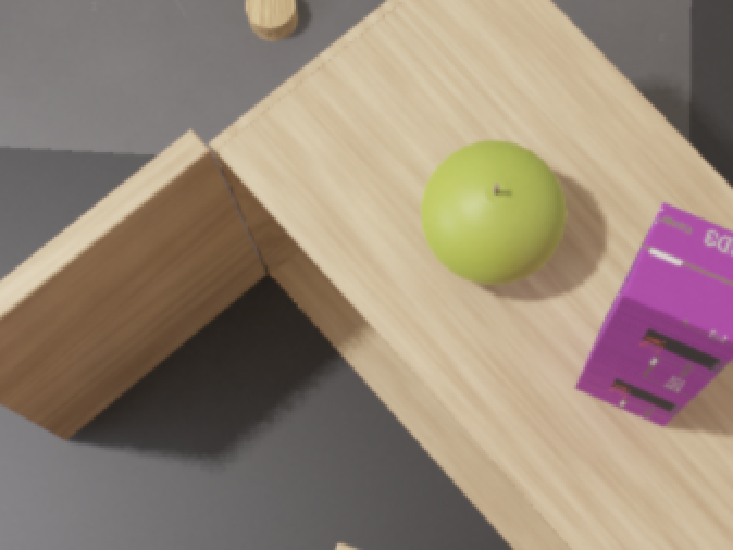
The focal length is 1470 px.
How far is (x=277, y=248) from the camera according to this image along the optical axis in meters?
0.901

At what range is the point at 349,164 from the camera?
70.1cm

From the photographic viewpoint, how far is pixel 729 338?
0.485 metres

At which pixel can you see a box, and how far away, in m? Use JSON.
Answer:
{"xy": [677, 316], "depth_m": 0.488}

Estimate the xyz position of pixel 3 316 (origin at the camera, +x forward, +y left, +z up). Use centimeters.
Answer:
(69.1, 16.7, -1.9)

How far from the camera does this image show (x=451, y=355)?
676 millimetres

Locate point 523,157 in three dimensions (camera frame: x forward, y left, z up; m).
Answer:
(0.641, -0.069, 0.052)

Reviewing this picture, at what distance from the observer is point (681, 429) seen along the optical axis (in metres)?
0.662

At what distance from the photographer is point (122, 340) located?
0.840 meters

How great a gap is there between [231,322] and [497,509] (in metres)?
0.204

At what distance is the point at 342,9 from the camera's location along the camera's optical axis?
3.223ft

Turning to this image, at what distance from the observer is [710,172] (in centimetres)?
69.1
